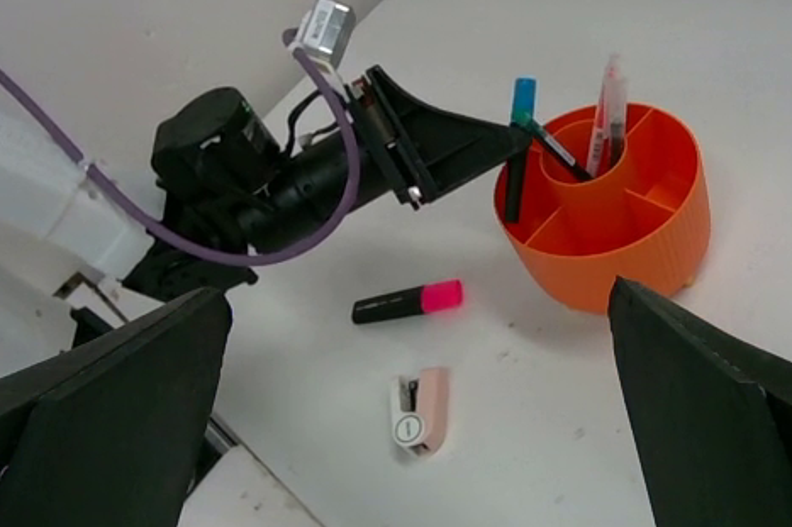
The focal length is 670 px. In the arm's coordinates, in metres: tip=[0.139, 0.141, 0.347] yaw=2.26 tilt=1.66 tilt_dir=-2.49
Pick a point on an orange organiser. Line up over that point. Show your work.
Orange organiser: pixel (635, 222)
Where the gripper would land: below the picture
Error right in the picture: about 0.042 m
Error up in the picture: about 0.232 m
Picture right, in the arm's axes = (cos(yaw), sin(yaw)) = (cos(2.26), sin(2.26)) = (-0.636, 0.772)
Picture up, in the arm's axes = (-sin(yaw), cos(yaw)) = (-0.772, -0.636)
Move = error right * picture right + error up * picture up = 0.042 * (-0.636, 0.772) + 0.232 * (-0.772, -0.636) = (-0.206, -0.115) m
New position = tip + move = (0.139, 0.141) + (-0.206, -0.115) = (-0.067, 0.026) m
Distance to move = sqrt((-0.206)^2 + (-0.115)^2) = 0.236 m
Lined up to begin with (within 0.02 m)? 0.236 >= 0.02, so no
